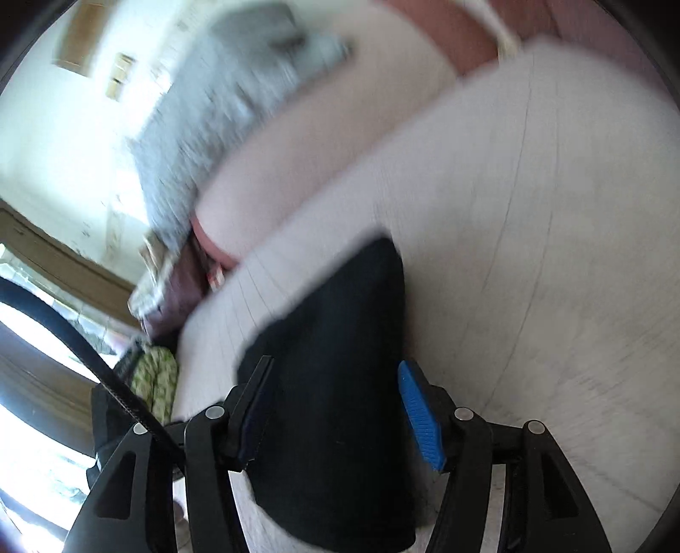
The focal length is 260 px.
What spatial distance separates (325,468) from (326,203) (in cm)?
36.7

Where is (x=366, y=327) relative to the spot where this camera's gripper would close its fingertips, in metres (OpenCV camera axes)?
(0.017, -0.015, 0.032)

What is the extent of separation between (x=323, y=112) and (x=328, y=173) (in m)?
0.12

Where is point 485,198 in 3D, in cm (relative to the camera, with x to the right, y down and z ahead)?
(12.0, -7.6, 17.7)

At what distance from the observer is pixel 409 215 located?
240 mm

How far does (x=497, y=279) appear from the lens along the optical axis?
149mm

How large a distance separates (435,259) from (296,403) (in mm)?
149

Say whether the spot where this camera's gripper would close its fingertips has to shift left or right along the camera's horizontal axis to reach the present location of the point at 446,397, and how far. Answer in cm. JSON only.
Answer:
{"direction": "right", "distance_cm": 3.8}

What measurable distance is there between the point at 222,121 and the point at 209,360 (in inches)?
18.97

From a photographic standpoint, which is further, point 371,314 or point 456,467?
point 371,314

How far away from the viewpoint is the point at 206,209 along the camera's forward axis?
0.56 meters

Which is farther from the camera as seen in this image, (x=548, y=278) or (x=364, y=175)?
(x=364, y=175)

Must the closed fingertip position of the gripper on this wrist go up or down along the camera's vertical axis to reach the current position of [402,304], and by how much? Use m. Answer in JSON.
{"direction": "up", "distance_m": 0.028}

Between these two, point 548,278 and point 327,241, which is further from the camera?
point 327,241

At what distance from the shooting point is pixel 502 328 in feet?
0.44

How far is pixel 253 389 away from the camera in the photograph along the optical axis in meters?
0.09

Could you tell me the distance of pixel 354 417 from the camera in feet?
0.43

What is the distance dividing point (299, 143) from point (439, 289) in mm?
379

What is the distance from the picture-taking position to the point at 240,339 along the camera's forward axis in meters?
0.41

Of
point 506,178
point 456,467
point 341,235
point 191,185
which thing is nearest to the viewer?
point 456,467

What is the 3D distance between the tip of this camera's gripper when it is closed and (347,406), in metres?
0.03

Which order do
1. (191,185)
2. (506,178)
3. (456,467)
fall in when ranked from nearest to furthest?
(456,467)
(506,178)
(191,185)

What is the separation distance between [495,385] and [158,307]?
0.94 m

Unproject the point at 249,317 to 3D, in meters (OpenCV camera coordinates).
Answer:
(-0.146, 0.043, 0.418)

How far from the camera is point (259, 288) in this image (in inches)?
17.34

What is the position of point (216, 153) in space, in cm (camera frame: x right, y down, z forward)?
(-25.1, -28.8, 44.7)

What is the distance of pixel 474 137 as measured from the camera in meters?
0.21
